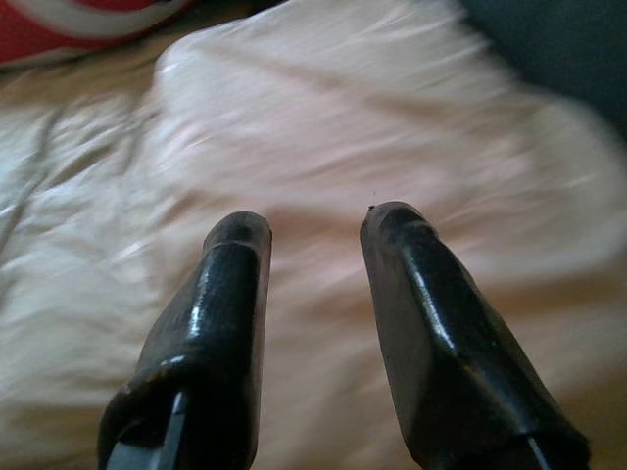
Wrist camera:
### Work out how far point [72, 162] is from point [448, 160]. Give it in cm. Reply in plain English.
The distance of point [72, 162] from point [448, 160] is about 54.1 centimeters.

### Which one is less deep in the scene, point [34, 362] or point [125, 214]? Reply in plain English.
Of point [34, 362] and point [125, 214], the lower depth value goes to point [34, 362].

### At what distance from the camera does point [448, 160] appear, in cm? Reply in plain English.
The picture puts point [448, 160] at a depth of 29.6 centimeters.

